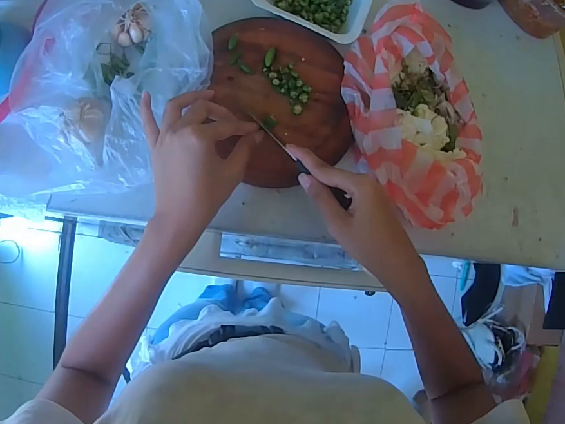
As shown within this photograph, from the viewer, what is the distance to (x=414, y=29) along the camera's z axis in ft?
1.303

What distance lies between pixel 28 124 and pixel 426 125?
0.426 meters

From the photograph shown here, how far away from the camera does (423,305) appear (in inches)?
13.86

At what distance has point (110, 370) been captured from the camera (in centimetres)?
34.6

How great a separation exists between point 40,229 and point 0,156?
1.010 meters

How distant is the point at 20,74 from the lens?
1.138 feet

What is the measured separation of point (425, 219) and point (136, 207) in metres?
0.308

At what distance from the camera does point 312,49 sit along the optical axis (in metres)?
0.410

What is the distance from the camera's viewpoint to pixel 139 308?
0.344 metres

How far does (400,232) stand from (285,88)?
0.592ft

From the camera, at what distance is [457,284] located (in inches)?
58.43

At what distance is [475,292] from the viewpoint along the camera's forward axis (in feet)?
4.779

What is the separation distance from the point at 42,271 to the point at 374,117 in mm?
1302

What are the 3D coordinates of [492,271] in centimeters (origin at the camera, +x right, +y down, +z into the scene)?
(87.6, 22.8, 146.3)

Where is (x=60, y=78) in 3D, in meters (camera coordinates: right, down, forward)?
(-0.228, -0.146, 0.355)

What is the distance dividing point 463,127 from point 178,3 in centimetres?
34.0

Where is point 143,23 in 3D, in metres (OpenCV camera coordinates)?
(-0.141, -0.206, 0.376)

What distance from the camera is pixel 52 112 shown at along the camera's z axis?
344 mm
